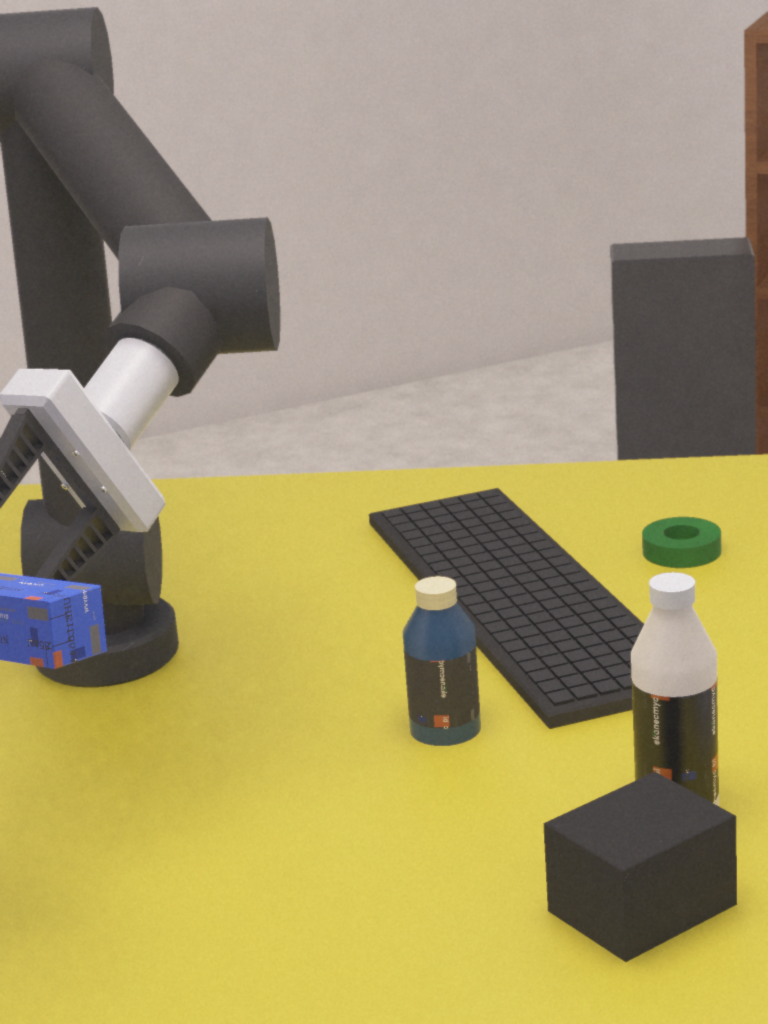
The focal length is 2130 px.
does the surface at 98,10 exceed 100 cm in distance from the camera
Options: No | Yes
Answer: Yes
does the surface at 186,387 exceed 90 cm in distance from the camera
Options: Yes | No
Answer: Yes
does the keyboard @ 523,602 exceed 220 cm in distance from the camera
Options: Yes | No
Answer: No
